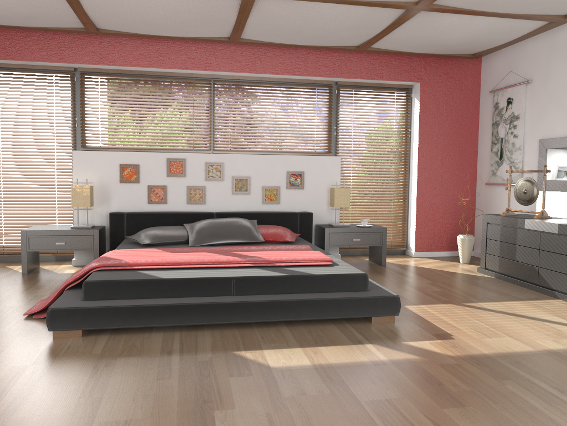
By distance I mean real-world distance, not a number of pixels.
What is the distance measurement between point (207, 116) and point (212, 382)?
383 cm

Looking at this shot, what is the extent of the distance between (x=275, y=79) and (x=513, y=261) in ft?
10.5

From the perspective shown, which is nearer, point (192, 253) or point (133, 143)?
point (192, 253)

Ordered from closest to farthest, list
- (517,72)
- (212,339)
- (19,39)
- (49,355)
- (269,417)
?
(269,417), (49,355), (212,339), (19,39), (517,72)

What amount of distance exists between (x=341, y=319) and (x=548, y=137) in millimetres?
3111

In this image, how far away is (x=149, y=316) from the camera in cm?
294

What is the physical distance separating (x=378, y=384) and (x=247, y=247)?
214 centimetres

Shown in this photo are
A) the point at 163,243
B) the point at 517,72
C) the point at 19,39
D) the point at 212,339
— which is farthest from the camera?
the point at 517,72

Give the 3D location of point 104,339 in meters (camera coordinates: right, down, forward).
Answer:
(-1.04, 0.74, 2.86)

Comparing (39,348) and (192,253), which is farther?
(192,253)

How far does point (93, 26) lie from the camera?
15.4 ft

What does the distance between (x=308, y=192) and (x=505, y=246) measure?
212 cm

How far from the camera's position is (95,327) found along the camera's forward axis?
9.49 ft

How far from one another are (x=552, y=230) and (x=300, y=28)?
281 cm

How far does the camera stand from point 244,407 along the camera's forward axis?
204cm

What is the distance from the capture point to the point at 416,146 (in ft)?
19.6

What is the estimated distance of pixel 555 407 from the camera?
6.83 feet

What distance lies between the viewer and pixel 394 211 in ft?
20.0

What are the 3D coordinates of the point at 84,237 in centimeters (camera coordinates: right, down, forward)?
(-192, 24, 475)

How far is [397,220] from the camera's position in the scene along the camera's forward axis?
615 centimetres

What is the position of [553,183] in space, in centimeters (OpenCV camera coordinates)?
(264, -29, 480)

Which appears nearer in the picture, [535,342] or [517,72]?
[535,342]

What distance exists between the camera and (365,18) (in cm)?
430
